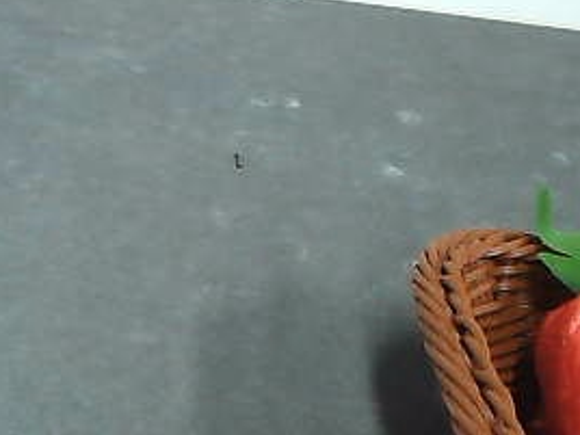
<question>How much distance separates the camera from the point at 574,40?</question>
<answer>74.5 cm</answer>
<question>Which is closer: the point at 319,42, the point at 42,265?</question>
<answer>the point at 42,265</answer>
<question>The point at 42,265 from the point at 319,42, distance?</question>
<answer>33.4 cm</answer>
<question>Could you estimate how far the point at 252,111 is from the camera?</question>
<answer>54.4 cm</answer>
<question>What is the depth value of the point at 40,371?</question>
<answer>32.4 cm</answer>
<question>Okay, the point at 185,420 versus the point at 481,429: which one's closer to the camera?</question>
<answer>the point at 481,429</answer>
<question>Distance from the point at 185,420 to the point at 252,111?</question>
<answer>25.9 cm</answer>
